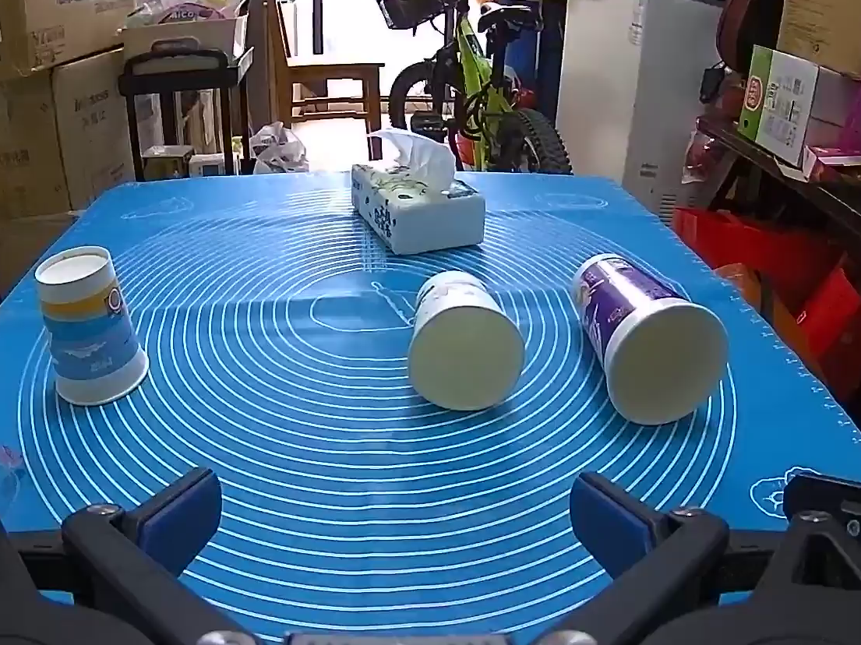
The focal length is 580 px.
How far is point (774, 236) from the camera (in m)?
0.961
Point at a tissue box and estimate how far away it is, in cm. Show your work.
Pixel: (418, 220)
Opposite edges: (418, 181), (418, 253)
Span in pixels = 253 − 181 = 72 px
Real span ≈ 6.5 cm
Distance = focal length × real span ÷ span in pixels = 580 × 6.5 ÷ 72 = 52.4 cm
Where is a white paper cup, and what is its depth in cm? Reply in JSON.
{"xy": [93, 340], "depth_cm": 31.6}
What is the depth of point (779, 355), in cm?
39.4
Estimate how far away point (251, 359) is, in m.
0.380
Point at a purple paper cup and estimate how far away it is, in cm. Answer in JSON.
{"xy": [660, 347], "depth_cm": 30.4}
